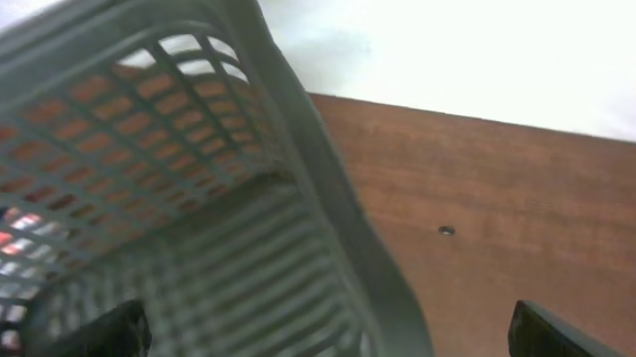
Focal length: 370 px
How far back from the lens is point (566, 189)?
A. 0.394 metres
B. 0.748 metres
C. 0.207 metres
A. 0.394 metres
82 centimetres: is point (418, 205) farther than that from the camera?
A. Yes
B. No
B. No
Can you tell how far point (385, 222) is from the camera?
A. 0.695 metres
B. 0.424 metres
B. 0.424 metres
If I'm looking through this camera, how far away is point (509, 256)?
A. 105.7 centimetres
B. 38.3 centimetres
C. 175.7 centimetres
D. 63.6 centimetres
B. 38.3 centimetres
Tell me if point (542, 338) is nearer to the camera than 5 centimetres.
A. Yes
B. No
B. No
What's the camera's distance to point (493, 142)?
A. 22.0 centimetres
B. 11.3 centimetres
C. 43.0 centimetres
C. 43.0 centimetres
